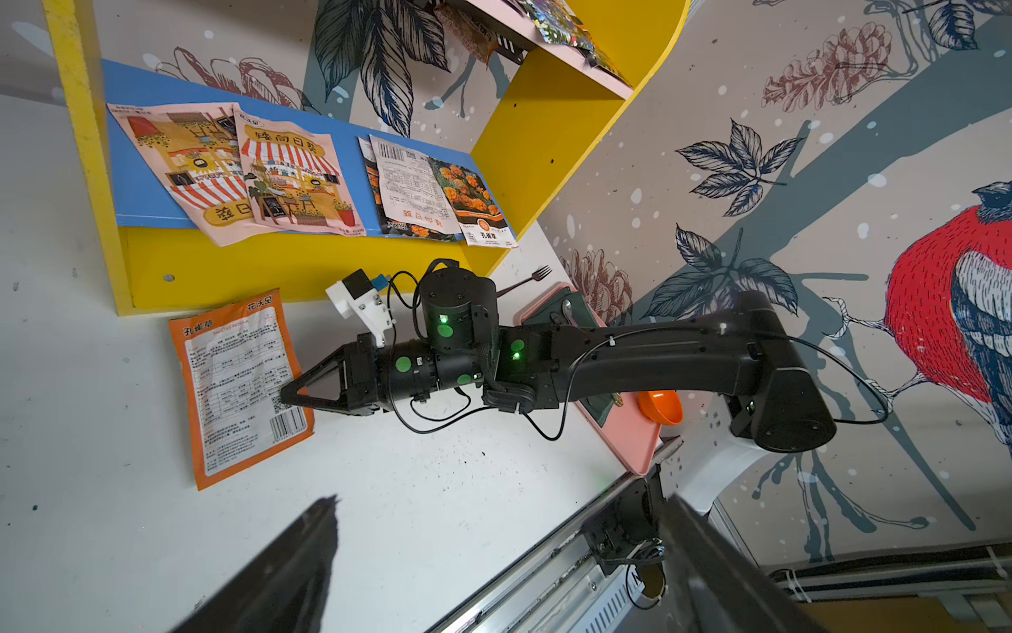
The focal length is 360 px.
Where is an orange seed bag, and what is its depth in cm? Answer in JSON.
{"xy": [241, 384], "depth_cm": 40.0}
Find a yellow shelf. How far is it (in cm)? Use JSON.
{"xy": [89, 162], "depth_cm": 25.6}
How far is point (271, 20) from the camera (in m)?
0.528
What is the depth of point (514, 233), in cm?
62.4
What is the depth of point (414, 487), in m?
0.451
